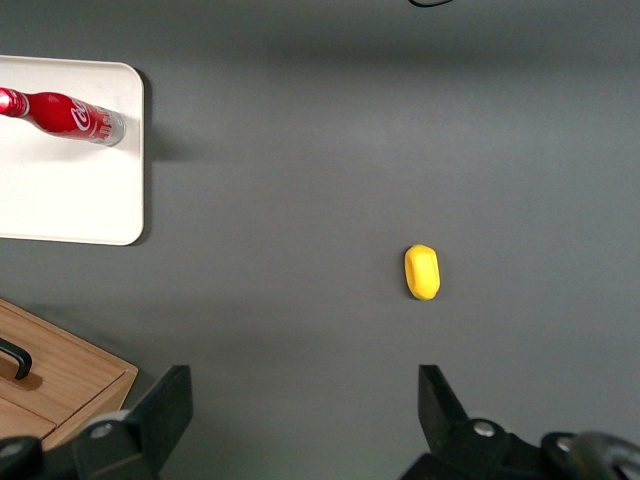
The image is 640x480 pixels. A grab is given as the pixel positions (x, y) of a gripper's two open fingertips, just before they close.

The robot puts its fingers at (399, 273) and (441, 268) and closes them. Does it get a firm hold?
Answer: Yes

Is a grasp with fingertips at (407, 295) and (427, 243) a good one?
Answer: Yes

